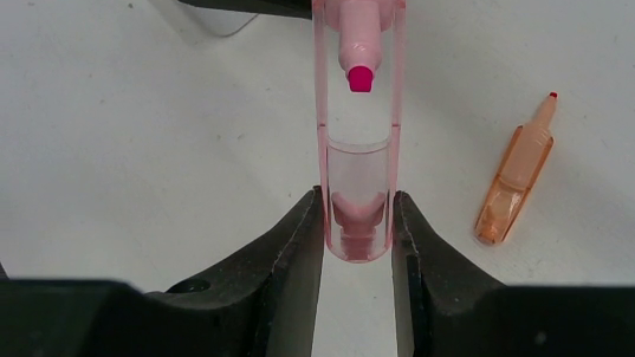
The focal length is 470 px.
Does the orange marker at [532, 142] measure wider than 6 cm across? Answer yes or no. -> no
